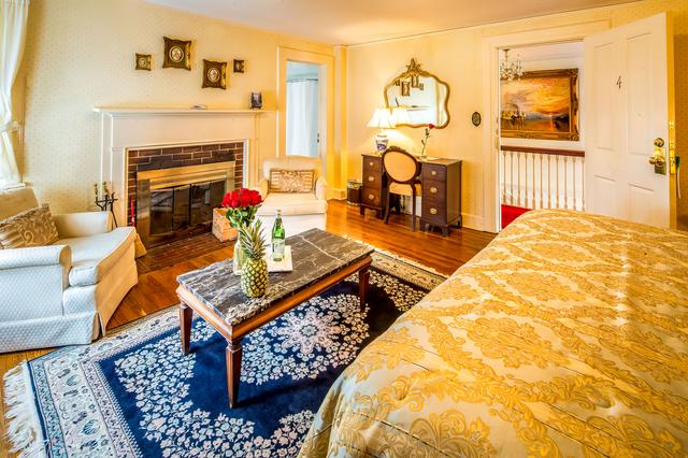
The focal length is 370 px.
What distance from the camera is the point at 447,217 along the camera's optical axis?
446cm

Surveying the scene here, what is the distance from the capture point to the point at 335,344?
2.26 meters

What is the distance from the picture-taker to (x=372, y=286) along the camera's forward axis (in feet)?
9.98

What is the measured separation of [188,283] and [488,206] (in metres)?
3.75

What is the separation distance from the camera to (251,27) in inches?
180

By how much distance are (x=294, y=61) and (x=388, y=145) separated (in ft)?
5.97

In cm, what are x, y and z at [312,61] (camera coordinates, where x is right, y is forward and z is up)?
(-48, 549, 251)

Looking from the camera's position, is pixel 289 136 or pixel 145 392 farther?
pixel 289 136

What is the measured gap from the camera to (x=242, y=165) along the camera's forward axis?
4.77 metres

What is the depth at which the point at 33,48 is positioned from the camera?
3006 millimetres

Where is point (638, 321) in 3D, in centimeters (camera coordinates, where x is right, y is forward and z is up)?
(88, 110, -28)

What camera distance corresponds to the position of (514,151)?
6.25 metres

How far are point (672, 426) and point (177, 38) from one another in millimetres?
4682

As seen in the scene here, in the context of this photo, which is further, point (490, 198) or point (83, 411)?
point (490, 198)

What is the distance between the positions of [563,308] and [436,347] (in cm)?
52

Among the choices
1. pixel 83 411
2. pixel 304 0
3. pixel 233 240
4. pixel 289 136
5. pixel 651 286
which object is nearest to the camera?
pixel 651 286

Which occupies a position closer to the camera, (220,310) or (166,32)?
(220,310)

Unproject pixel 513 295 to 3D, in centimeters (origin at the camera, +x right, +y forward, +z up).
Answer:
(59, 127, -23)

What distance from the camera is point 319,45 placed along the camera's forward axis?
18.2ft

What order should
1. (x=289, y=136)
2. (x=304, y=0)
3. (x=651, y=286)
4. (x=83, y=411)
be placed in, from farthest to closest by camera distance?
(x=289, y=136) → (x=304, y=0) → (x=83, y=411) → (x=651, y=286)

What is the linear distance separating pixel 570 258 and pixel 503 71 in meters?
5.79

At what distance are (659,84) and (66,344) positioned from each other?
4.32 m

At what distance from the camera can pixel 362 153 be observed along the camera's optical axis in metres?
5.86
